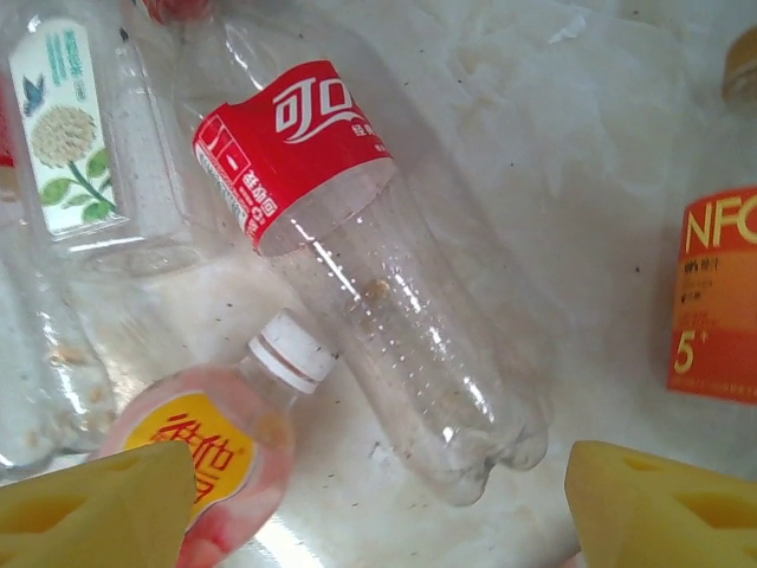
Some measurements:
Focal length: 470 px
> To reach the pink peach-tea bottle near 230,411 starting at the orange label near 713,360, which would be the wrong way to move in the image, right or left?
right
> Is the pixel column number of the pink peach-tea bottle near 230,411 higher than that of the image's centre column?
no
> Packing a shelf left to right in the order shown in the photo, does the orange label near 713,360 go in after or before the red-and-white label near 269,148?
after
